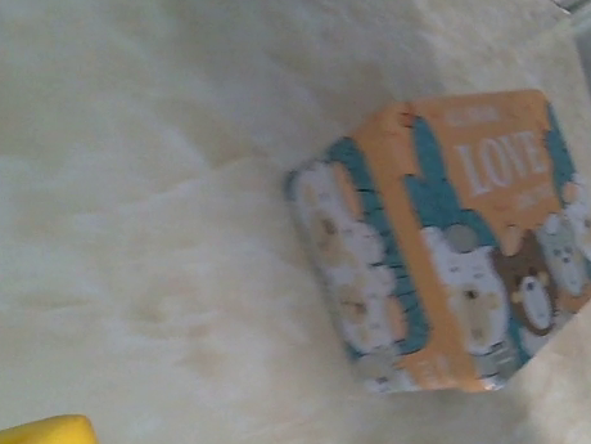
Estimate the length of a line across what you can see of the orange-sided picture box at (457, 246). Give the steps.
True span ≈ 12.5 cm
Opposite edges: (403, 103), (507, 378)
Span in pixels = √((507 - 403)² + (378 - 103)²) = 294 px
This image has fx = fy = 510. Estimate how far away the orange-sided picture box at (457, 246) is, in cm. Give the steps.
Distance from the camera = focal length · true span / span in pixels = 510 · 12.5 / 294 = 21.7 cm
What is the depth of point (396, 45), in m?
0.353
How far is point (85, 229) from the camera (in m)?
0.188
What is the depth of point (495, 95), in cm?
27.1
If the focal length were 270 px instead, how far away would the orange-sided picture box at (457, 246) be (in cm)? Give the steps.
Distance from the camera = focal length · true span / span in pixels = 270 · 12.5 / 294 = 11.5 cm
